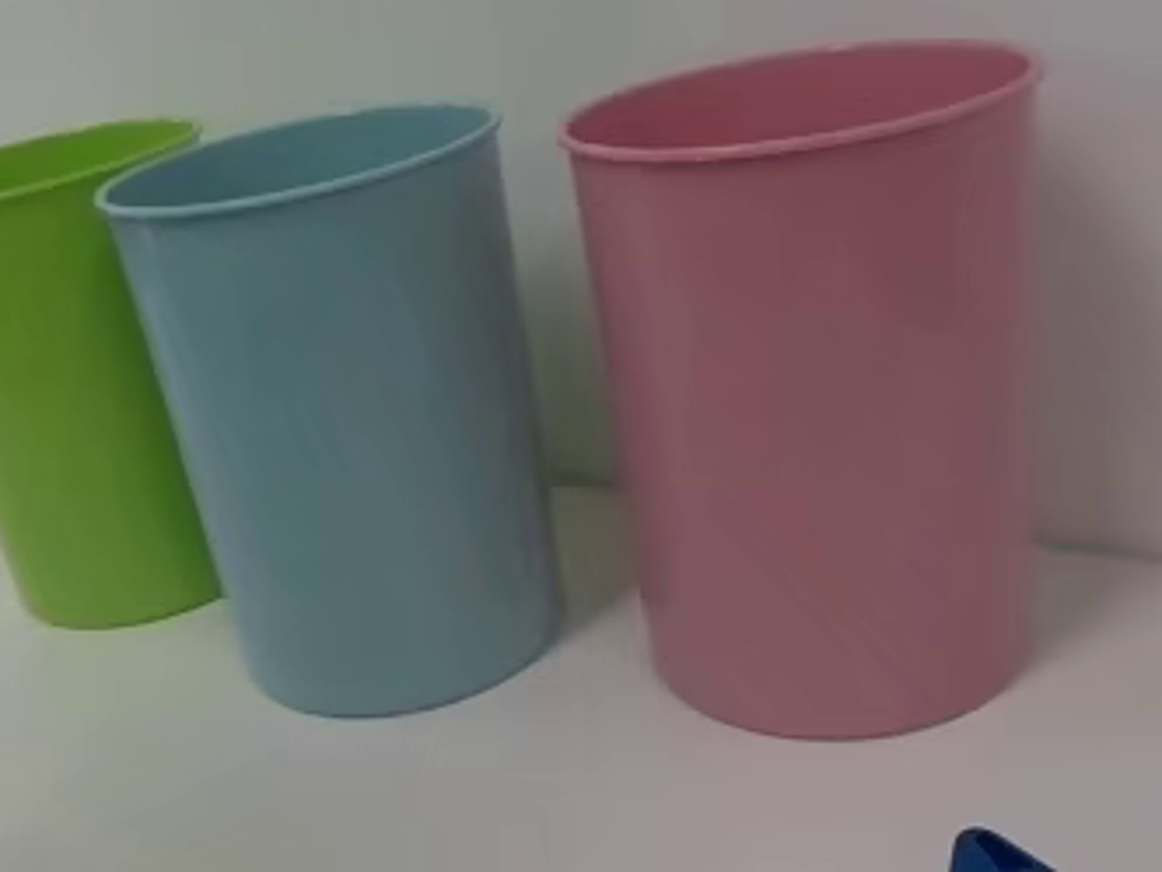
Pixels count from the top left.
Q: The pink bin at pixel (x=813, y=418): how wide?
a. 14.6 centimeters b. 41.1 centimeters c. 24.5 centimeters d. 68.9 centimeters
A: a.
Q: What's the end-to-end length of the pink bin at pixel (x=813, y=418)?
a. 147.4 centimeters b. 47.5 centimeters c. 27.0 centimeters d. 83.7 centimeters
A: c.
Q: Find the distance between the light blue bin at pixel (x=355, y=418) and the pink bin at pixel (x=813, y=418).
a. 16.9 centimeters b. 9.9 centimeters c. 5.8 centimeters d. 28.8 centimeters
A: a.
Q: Between the pink bin at pixel (x=813, y=418) and the lime green bin at pixel (x=47, y=379), which is further from where the shot was taken?
a. the pink bin b. the lime green bin
A: b.
